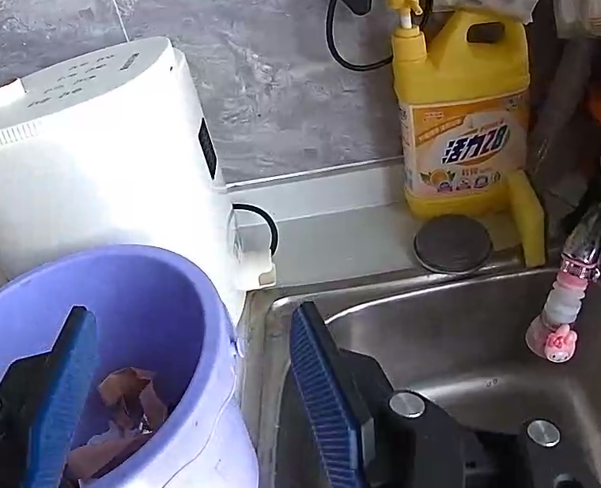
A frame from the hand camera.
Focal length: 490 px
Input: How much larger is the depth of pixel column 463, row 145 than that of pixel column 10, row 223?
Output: Pixel column 463, row 145 is 15.0 centimeters farther back.
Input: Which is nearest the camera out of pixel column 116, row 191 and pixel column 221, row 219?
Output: Pixel column 116, row 191 is nearer the lens.
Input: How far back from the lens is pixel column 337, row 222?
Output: That's 57.0 centimeters.
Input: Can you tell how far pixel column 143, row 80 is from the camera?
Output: I'd estimate 30.3 centimeters.
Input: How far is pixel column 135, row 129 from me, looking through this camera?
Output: 30.0 centimeters.
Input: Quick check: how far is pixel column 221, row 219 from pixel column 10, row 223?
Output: Somewhere around 17.8 centimeters.
